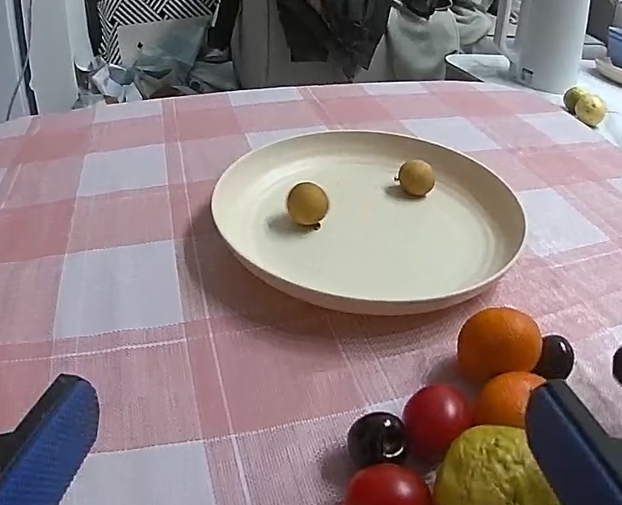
**Question:** When you look at this photo, can you tell me which of the two, point 230,199 or point 20,39, is positioned farther away from the camera that took it?
**Answer:** Point 20,39 is farther.

**Question:** Distance of point 251,145 relative to point 230,199 (centimeters)?
**Answer:** ~12.0 centimeters

**Question:** how far is it point 280,232 to point 134,3
(Unit: centimeters)
**Answer:** They're about 169.1 centimeters apart.

**Question:** Tell me the distance from the camera to point 254,62. (Unit: centimeters)
**Answer:** Estimated at 134.7 centimeters.

**Question:** Point 280,232 vs point 134,3, which is nearer the lens?
**Answer:** Pretty sure it's point 280,232.

